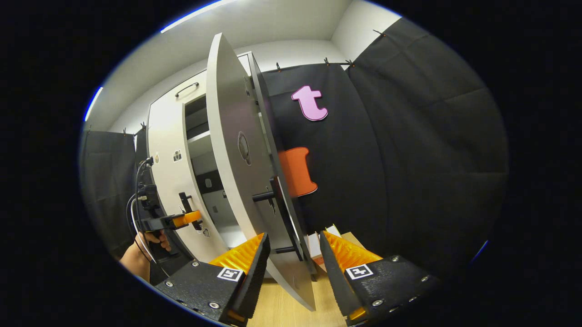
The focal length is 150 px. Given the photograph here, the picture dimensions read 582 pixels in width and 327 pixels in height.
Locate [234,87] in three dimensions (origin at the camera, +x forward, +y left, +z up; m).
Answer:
(0.209, 0.102, 0.162)

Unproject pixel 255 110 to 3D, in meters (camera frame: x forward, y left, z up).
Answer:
(0.377, 0.103, 0.182)

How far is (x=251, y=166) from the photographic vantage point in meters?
0.208

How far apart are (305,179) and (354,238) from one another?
0.480 m

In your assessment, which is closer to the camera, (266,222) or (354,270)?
(354,270)

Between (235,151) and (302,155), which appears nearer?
(235,151)

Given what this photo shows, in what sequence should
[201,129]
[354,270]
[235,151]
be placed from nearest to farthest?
[354,270] < [235,151] < [201,129]

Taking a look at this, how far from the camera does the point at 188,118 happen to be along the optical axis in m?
0.514

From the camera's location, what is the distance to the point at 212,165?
70.5 centimetres

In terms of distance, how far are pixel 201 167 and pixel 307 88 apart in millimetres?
855

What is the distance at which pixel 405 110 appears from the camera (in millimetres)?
566

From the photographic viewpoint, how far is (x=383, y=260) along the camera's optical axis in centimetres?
6.1

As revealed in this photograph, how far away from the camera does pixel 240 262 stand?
8.2cm

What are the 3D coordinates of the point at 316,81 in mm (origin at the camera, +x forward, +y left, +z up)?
(832, -166, 674)

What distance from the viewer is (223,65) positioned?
6.23 inches

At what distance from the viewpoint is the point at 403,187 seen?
0.693 meters

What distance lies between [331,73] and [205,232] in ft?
4.033

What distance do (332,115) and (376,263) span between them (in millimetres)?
904

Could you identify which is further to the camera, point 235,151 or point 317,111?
point 317,111

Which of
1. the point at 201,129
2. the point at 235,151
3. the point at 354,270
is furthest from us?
the point at 201,129

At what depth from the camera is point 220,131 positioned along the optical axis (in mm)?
133

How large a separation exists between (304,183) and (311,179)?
0.148ft

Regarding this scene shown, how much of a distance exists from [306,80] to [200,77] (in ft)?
2.291
